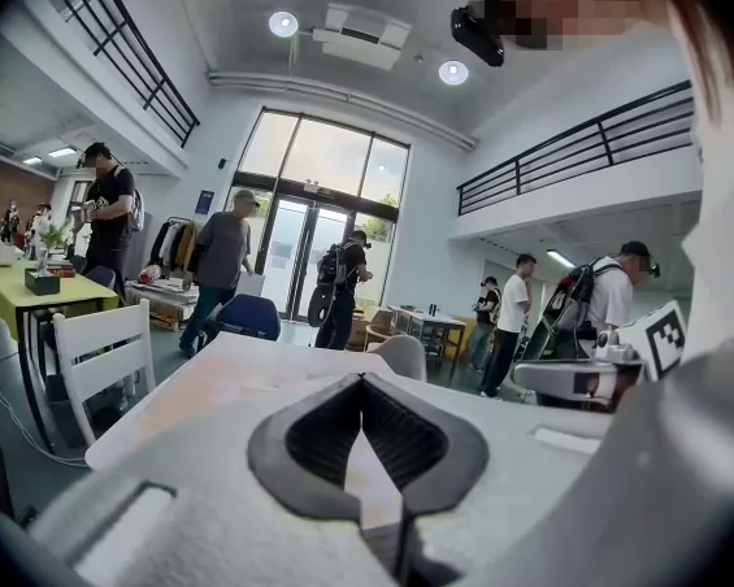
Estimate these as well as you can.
Point 487,265 sits 14ft from the camera.
Point 224,277 sits 5ft from the camera.
Point 489,385 sits 6ft from the camera.
